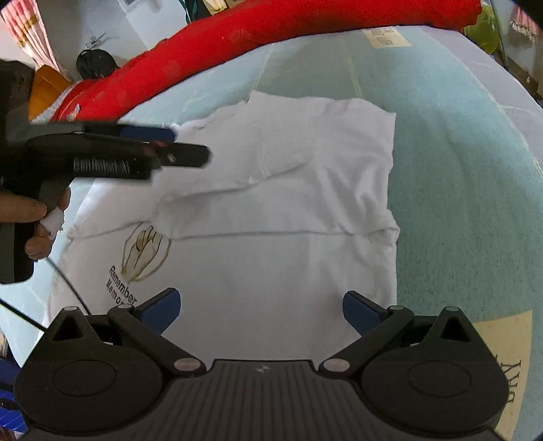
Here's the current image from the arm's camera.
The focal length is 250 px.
Q: Find which of the spot at 169,299 and the spot at 122,202 lies farther from the camera.
A: spot at 122,202
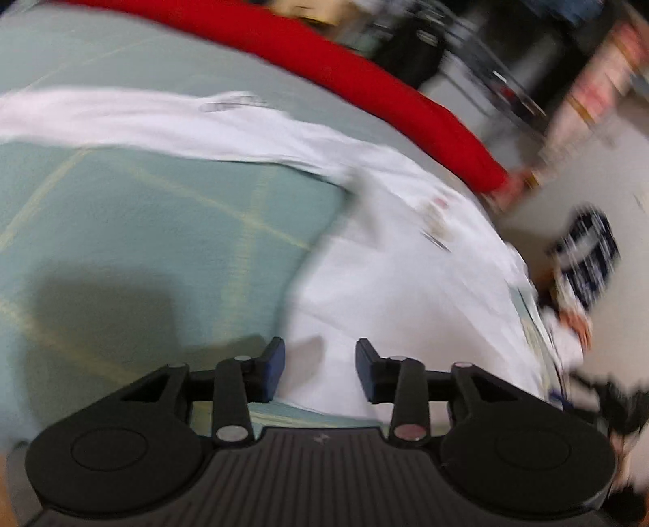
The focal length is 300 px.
Q: Find which of the spot at 491,239 and the spot at 296,275 lies farther from the camera.
A: spot at 491,239
